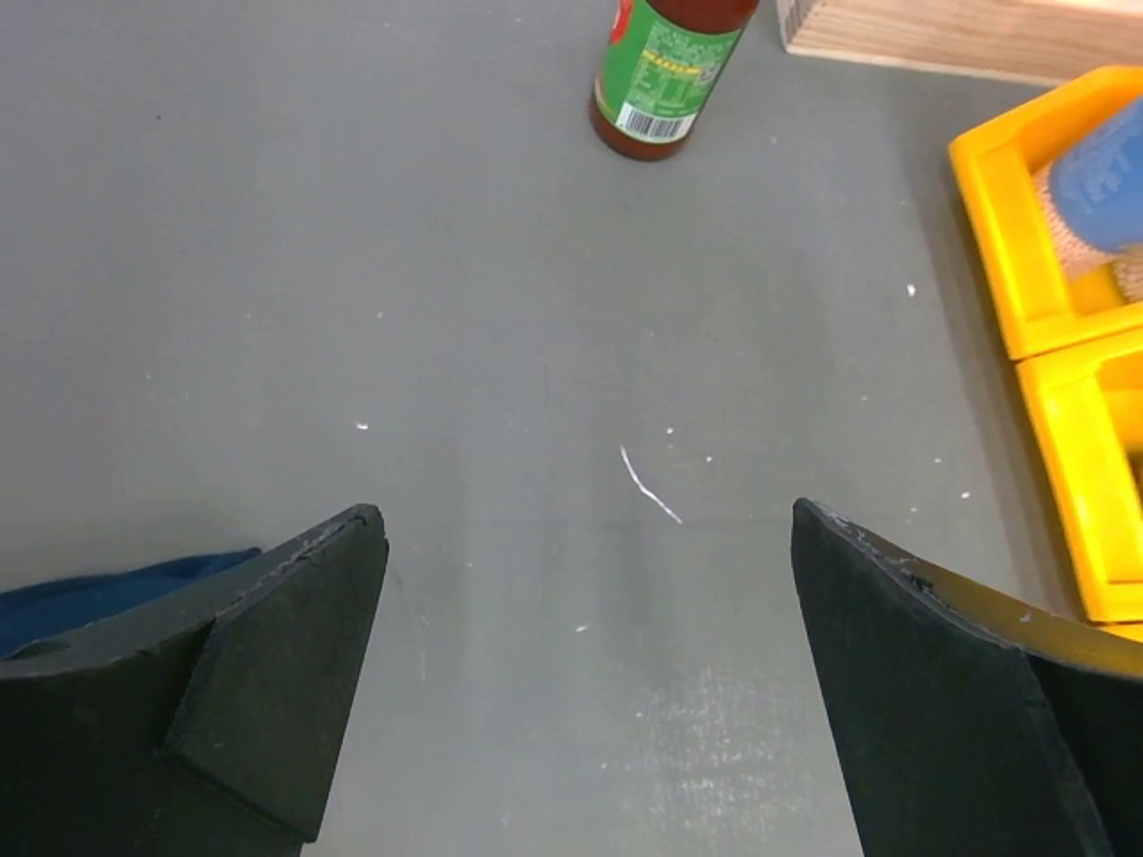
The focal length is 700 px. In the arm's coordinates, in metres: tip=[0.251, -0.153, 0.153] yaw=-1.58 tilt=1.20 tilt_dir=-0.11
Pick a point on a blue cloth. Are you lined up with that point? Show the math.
Blue cloth: at (41, 611)
Going straight down, the gripper lands at: (509, 583)
Offset right in the image ≈ -0.154 m
Offset up in the image ≈ -0.014 m
Image right, in the arm's axes = (cos(yaw), sin(yaw)) = (cos(-1.58), sin(-1.58)) = (-0.009, -1.000)
Image up, in the arm's axes = (-sin(yaw), cos(yaw)) = (1.000, -0.009)
Move = offset right · image right + offset up · image up = -0.154 · (-0.009, -1.000) + (-0.014) · (1.000, -0.009) = (-0.013, 0.154) m
Target = tip + move = (0.251, -0.153) + (-0.013, 0.154) = (0.238, 0.001) m
Length of the move = √((-0.013)² + 0.154²) = 0.155 m
Lined up (within 0.02 m)? 0.155 ≥ 0.02, so no
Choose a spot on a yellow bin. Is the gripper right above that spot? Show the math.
Yellow bin: at (1045, 313)
Going straight down, the gripper lands at: (509, 583)
Offset right in the image ≈ 0.238 m
Offset up in the image ≈ 0.121 m
Image right, in the arm's axes = (cos(yaw), sin(yaw)) = (cos(-1.58), sin(-1.58)) = (-0.009, -1.000)
Image up, in the arm's axes = (-sin(yaw), cos(yaw)) = (1.000, -0.009)
Move = offset right · image right + offset up · image up = 0.238 · (-0.009, -1.000) + 0.121 · (1.000, -0.009) = (0.119, -0.239) m
Target = tip + move = (0.251, -0.153) + (0.119, -0.239) = (0.370, -0.392) m
Length of the move = √(0.119² + (-0.239)²) = 0.267 m
Lined up (within 0.02 m)? 0.267 ≥ 0.02, so no
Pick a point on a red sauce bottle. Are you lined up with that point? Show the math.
Red sauce bottle: at (668, 45)
Going straight down, the gripper lands at: (509, 583)
Offset right in the image ≈ 0.047 m
Offset up in the image ≈ 0.201 m
Image right, in the arm's axes = (cos(yaw), sin(yaw)) = (cos(-1.58), sin(-1.58)) = (-0.009, -1.000)
Image up, in the arm's axes = (-sin(yaw), cos(yaw)) = (1.000, -0.009)
Move = offset right · image right + offset up · image up = 0.047 · (-0.009, -1.000) + 0.201 · (1.000, -0.009) = (0.201, -0.049) m
Target = tip + move = (0.251, -0.153) + (0.201, -0.049) = (0.452, -0.202) m
Length of the move = √(0.201² + (-0.049)²) = 0.207 m
Lined up (within 0.02 m)? 0.207 ≥ 0.02, so no
